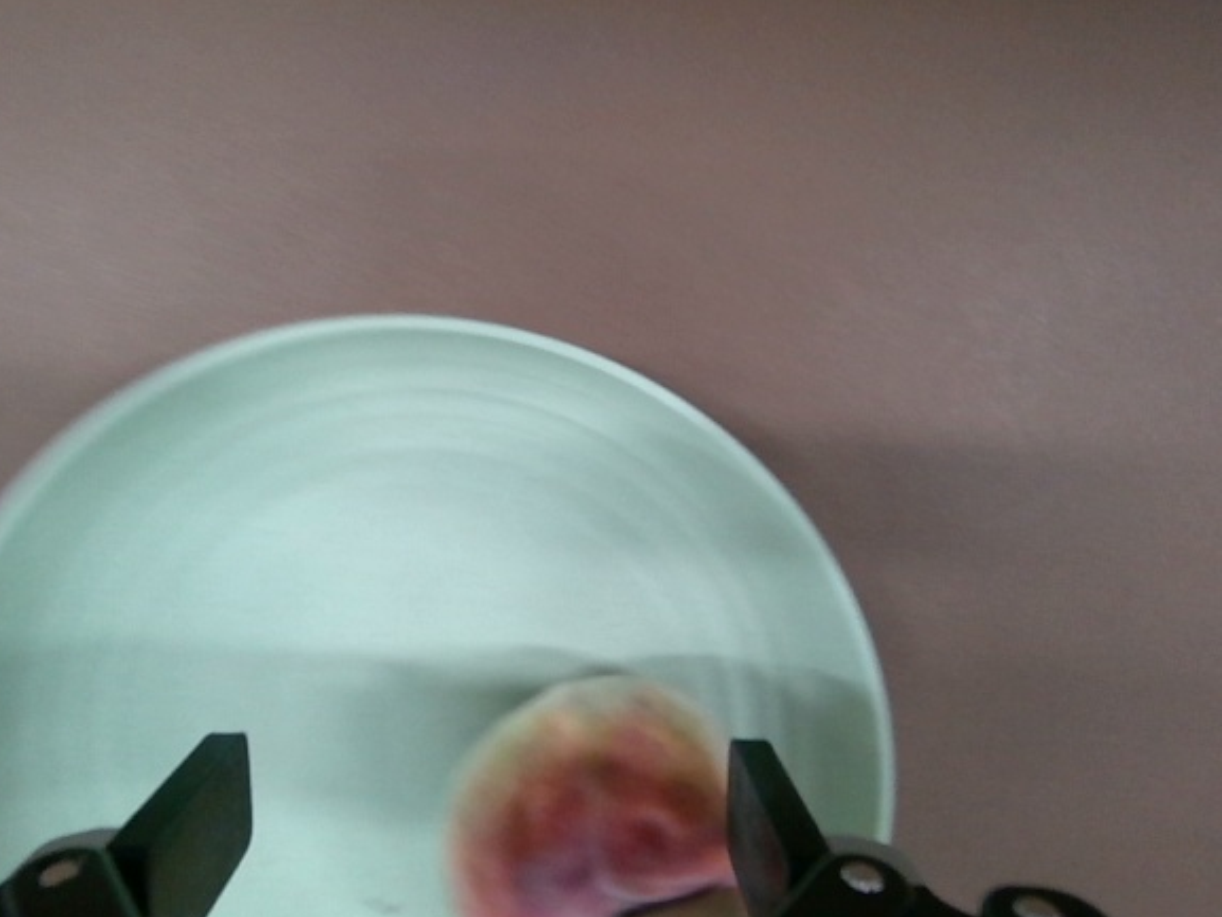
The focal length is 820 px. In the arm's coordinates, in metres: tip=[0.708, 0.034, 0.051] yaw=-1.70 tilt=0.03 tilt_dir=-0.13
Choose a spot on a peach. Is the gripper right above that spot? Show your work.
Peach: pixel (589, 841)
Where the gripper would land: (506, 674)
Offset right in the image: about 0.019 m
Offset up in the image: about -0.016 m
Image right, in the arm's axes = (cos(yaw), sin(yaw)) = (cos(-1.70), sin(-1.70)) = (-0.129, -0.992)
Image up, in the arm's axes = (-sin(yaw), cos(yaw)) = (0.992, -0.129)
Move = offset right * image right + offset up * image up = 0.019 * (-0.129, -0.992) + (-0.016) * (0.992, -0.129) = (-0.018, -0.017) m
New position = tip + move = (0.708, 0.034) + (-0.018, -0.017) = (0.690, 0.017) m
Length of the move = sqrt((-0.018)^2 + (-0.017)^2) = 0.025 m
Lined up (within 0.02 m)? 0.025 >= 0.02, so no
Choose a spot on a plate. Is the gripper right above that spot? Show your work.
Plate: pixel (335, 538)
Where the gripper would land: (506, 674)
Offset right in the image: about -0.042 m
Offset up in the image: about 0.037 m
Image right, in the arm's axes = (cos(yaw), sin(yaw)) = (cos(-1.70), sin(-1.70)) = (-0.129, -0.992)
Image up, in the arm's axes = (-sin(yaw), cos(yaw)) = (0.992, -0.129)
Move = offset right * image right + offset up * image up = -0.042 * (-0.129, -0.992) + 0.037 * (0.992, -0.129) = (0.042, 0.037) m
New position = tip + move = (0.708, 0.034) + (0.042, 0.037) = (0.750, 0.071) m
Length of the move = sqrt(0.042^2 + 0.037^2) = 0.056 m
Lined up (within 0.02 m)? 0.056 >= 0.02, so no
